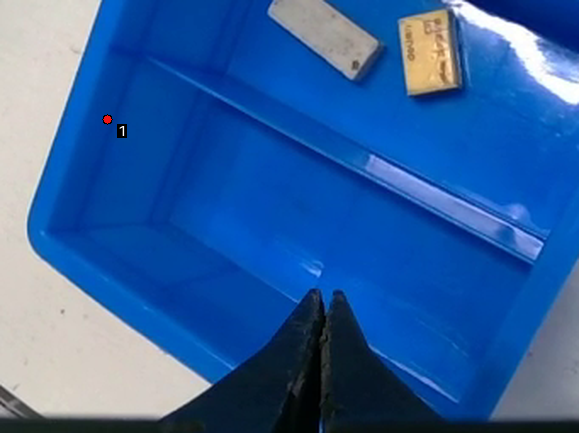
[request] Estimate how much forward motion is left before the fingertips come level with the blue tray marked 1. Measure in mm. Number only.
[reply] 126
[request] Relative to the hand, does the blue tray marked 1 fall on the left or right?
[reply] left
